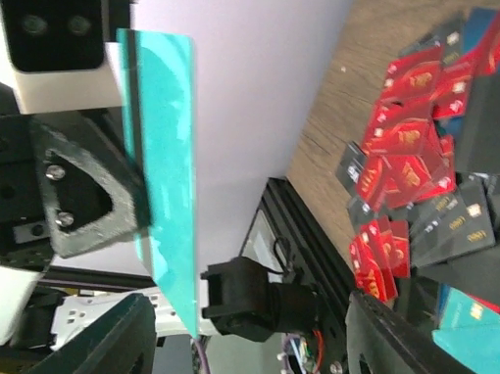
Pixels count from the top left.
Does a forward translation of 3 inches leave the gripper's fingertips short of the point level with the blue card near <156, 60>? Answer yes or no. Answer: no
Toward the glossy black card near <498, 94>: does the blue card near <156, 60> go closer to the camera or farther from the camera? Answer: farther
Measured from the camera's view, what's the offset of the glossy black card near <498, 94> from the red card near <400, 261> in left/right, up/down and forward/back? Measure in inches. Answer: 2.1 inches to the right; 5.9 inches up; 2.5 inches back
Imagine someone sliding the blue card near <156, 60> over to the red card near <400, 261>. Right or left, in the image? Answer: right
Image-space vertical direction needed to move the red card near <400, 261> onto the blue card near <156, 60>: up or down? Answer: up
